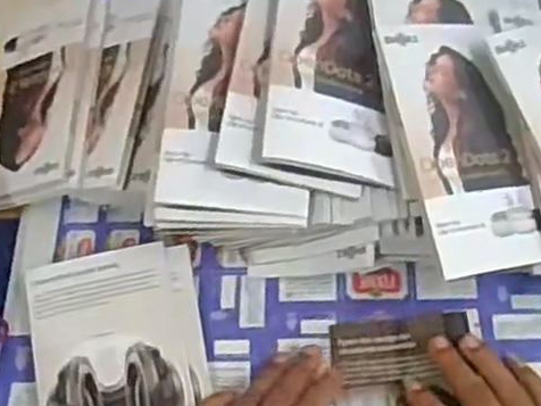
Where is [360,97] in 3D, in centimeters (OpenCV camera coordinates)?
(6.2, -7.3, 54.3)

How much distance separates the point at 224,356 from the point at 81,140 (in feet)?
0.64

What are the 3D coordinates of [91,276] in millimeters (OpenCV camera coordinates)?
(-129, 53, 579)

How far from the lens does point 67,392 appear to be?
53.7 centimetres

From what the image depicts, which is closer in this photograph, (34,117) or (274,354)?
(274,354)

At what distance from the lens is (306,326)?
0.57 meters

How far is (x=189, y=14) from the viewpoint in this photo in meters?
0.57

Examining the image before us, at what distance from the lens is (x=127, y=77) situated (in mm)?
610

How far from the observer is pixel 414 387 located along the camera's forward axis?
0.53 metres

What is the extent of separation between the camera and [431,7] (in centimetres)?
57.2

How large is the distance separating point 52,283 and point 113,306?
1.89 inches

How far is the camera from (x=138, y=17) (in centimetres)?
63.4

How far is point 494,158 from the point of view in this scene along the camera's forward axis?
0.53 meters

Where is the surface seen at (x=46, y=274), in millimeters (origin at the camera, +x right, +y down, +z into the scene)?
(-162, 52, 579)

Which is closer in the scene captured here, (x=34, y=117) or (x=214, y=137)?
(x=214, y=137)

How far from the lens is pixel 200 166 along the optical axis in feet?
1.73

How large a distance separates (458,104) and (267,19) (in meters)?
0.14

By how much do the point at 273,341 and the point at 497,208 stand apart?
182 millimetres

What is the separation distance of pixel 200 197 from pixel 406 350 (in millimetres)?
178

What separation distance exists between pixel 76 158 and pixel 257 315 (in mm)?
178
